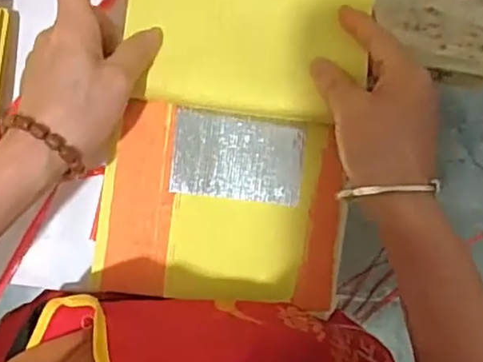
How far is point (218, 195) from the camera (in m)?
0.403
